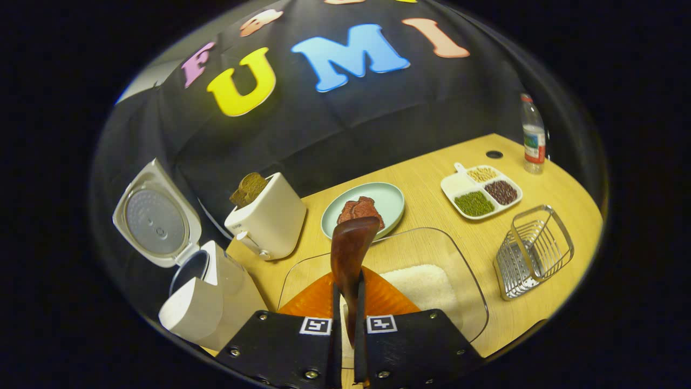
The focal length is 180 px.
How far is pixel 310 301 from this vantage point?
88mm

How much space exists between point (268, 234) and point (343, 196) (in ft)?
0.796

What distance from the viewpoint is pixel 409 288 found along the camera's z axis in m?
0.227

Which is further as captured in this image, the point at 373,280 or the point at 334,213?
the point at 334,213

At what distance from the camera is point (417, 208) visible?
0.379 meters

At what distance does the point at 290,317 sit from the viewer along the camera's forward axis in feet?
0.212

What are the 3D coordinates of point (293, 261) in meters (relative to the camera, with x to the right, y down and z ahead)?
(-0.131, 0.182, 0.397)

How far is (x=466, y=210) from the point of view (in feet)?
0.939

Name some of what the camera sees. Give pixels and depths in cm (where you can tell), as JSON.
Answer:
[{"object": "clear tray", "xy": [469, 303]}, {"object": "wooden spoon", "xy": [350, 254], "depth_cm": 9.5}, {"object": "wire chopstick holder", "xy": [534, 251]}, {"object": "rice cooker", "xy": [216, 303]}, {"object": "table", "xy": [546, 189]}]

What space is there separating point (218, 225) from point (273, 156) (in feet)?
1.899

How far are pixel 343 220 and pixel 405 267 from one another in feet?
0.691

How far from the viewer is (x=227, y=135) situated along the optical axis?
1.817 feet

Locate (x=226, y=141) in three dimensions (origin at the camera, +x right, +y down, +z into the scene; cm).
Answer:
(-50.2, -26.8, 56.8)

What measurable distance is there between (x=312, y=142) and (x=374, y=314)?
62.1cm

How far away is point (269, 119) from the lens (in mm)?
541

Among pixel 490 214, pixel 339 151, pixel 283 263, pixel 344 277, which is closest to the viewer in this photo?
pixel 344 277

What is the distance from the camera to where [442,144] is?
0.572 m

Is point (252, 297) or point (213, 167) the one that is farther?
point (213, 167)
